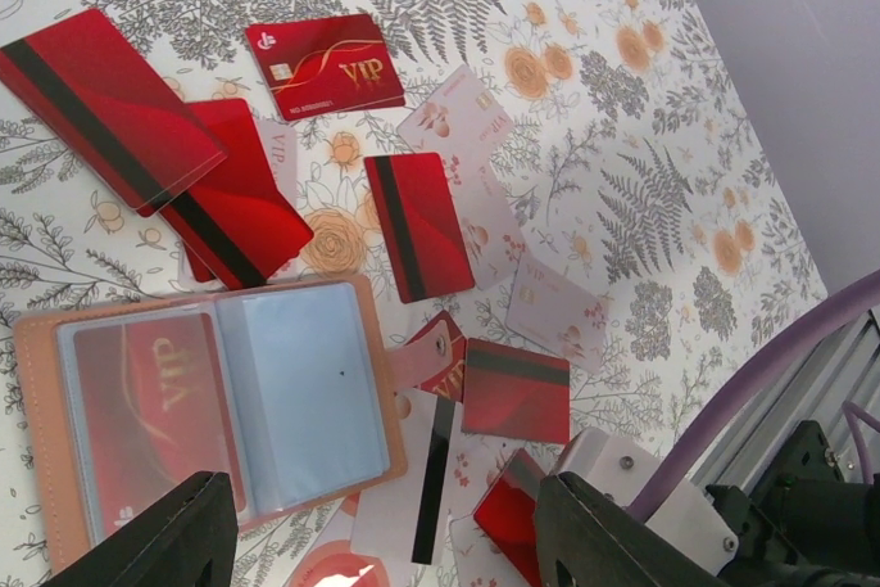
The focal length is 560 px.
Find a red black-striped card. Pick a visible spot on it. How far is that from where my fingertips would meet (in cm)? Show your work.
Where the fingertips would meet: pixel (389, 502), depth ~ 9.5 cm
Red black-striped card: pixel (418, 220), depth ~ 32.2 cm
Forward = object depth - fingertip depth = 32.2 - 9.5 = 22.7 cm
Right of the fingertips ~ 2.2 cm
Down from the fingertips ~ -8.1 cm
Distance = sqrt(forward**2 + right**2 + down**2) = sqrt(22.7**2 + 2.2**2 + (-8.1)**2) = 24.2 cm
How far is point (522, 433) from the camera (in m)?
0.330
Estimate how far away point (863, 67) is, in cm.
51.9
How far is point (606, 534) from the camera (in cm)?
6.7
